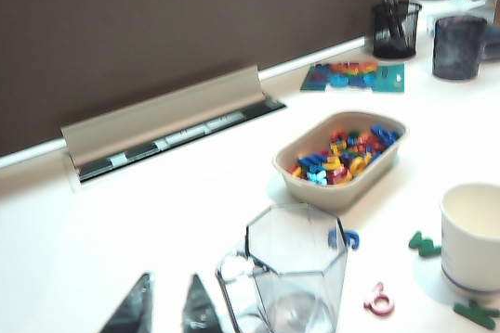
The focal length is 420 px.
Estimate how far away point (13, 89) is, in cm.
65.7
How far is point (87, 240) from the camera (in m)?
0.52
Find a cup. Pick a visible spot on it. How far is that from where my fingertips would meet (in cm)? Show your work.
Where the fingertips would meet: at (169, 291), depth ≈ 9.5 cm
Cup: at (469, 207), depth ≈ 38.8 cm
Ahead = object depth - fingertip depth = 38.8 - 9.5 = 29.3 cm
Right of the fingertips ≈ 24.6 cm
Down from the fingertips ≈ 4.0 cm
Distance = sqrt(ahead^2 + right^2 + down^2) = sqrt(29.3^2 + 24.6^2 + 4.0^2) = 38.5 cm
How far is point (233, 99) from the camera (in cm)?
79.1
